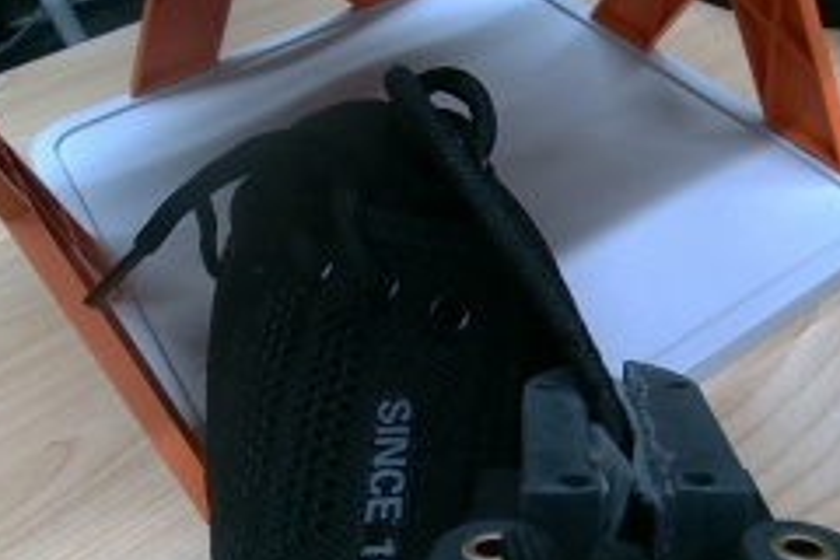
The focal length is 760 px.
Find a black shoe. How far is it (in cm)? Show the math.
Location: (397, 313)
Opposite edges: (208, 445), (563, 289)
Span in pixels = sqrt((563 - 208)^2 + (445 - 289)^2) = 388 px
True span: about 7.4 cm
Depth = focal length * true span / span in pixels = 760 * 7.4 / 388 = 14.5 cm
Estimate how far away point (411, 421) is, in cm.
13.2
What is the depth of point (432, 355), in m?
0.139
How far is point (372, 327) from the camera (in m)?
0.140
